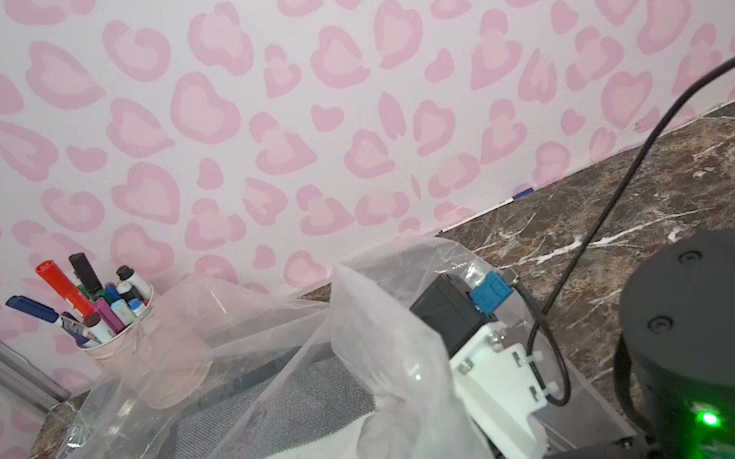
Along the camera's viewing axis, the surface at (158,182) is 56.1 centimetres out.
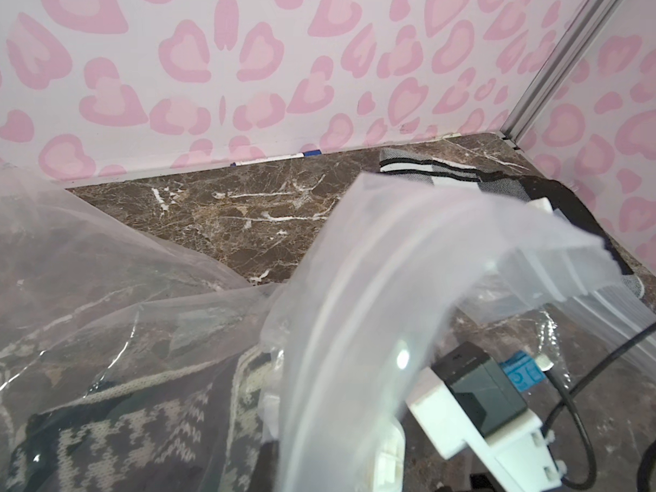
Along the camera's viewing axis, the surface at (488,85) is 68.3 centimetres out.
